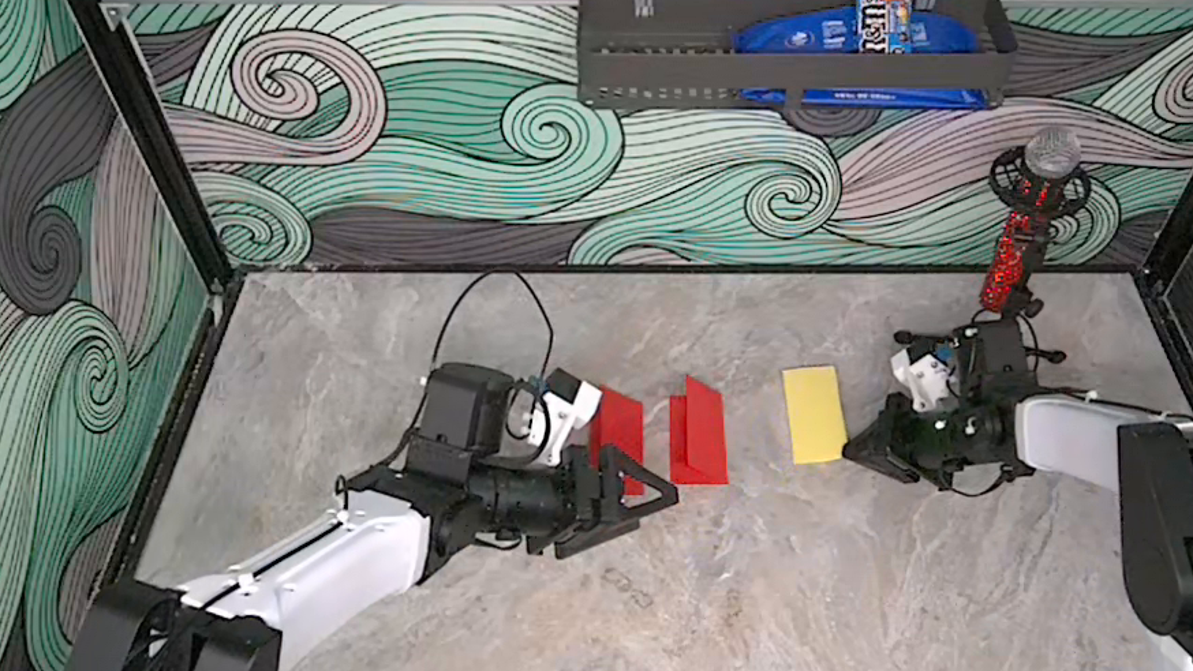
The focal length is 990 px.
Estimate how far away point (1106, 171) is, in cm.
117.5
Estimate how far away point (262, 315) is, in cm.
119.7
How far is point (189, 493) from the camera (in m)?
1.029
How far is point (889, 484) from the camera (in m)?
1.035
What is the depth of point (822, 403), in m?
1.105
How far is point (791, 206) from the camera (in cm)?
121.8
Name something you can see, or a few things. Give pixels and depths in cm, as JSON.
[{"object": "red black microphone", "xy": [1043, 179], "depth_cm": 97.1}, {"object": "blue snack packet", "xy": [882, 15], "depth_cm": 91.7}]
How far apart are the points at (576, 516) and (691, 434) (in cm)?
29.4
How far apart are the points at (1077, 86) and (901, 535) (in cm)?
52.7
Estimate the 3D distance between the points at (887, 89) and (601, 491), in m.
0.458
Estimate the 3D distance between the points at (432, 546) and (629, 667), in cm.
32.8
